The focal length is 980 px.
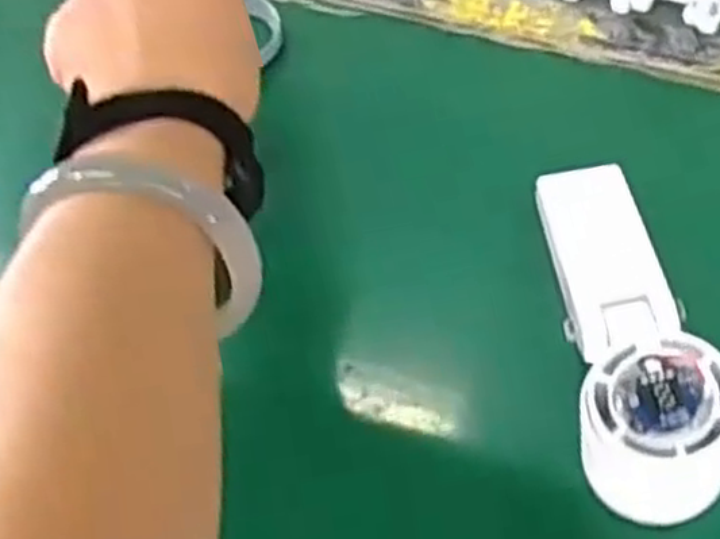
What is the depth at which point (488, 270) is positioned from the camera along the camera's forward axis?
531 mm

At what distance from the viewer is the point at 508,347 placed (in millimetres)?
525

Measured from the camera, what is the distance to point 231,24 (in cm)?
38.8

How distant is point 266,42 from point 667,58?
21.4 centimetres

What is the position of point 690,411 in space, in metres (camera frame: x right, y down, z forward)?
(0.117, 0.051, 0.333)

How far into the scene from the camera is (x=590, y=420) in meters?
0.338

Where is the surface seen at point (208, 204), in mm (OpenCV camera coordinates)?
(-44, -20, 313)

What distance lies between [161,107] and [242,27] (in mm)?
68

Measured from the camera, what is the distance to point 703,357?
0.342m

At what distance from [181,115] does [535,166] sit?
0.842 ft

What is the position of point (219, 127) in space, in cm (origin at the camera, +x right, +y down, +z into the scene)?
(-4.6, -4.9, 35.0)

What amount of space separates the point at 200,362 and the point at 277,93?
0.905ft

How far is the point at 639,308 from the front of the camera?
1.247 feet

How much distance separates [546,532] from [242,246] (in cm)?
26.4

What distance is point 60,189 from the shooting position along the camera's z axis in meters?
0.321

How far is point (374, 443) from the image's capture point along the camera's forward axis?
0.479 metres

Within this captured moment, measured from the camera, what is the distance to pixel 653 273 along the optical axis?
0.390 metres
